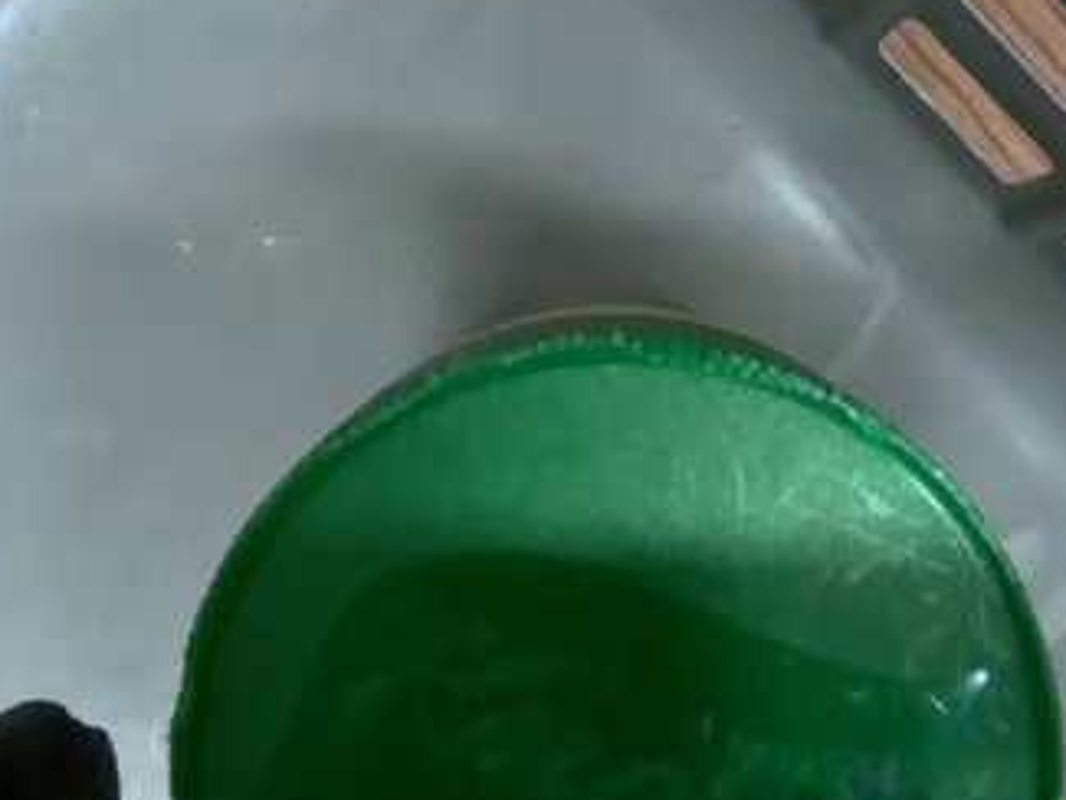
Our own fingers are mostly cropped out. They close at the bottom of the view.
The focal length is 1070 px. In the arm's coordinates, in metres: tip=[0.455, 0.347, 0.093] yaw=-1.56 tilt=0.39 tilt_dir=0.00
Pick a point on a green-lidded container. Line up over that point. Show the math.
Green-lidded container: pixel (615, 716)
Going straight down, the gripper lands at: (583, 769)
Offset right in the image ≈ 0.002 m
Offset up in the image ≈ 0.012 m
Image right, in the arm's axes = (cos(yaw), sin(yaw)) = (cos(-1.56), sin(-1.56)) = (0.011, -1.000)
Image up, in the arm's axes = (-sin(yaw), cos(yaw)) = (1.000, 0.011)
Move = offset right · image right + offset up · image up = 0.002 · (0.011, -1.000) + 0.012 · (1.000, 0.011) = (0.012, -0.002) m
Goal = tip + move = (0.455, 0.347) + (0.012, -0.002) = (0.467, 0.345) m
Length of the move = √(0.012² + (-0.002)²) = 0.012 m
Lined up to begin with (within 0.02 m)? 0.012 < 0.02, so yes
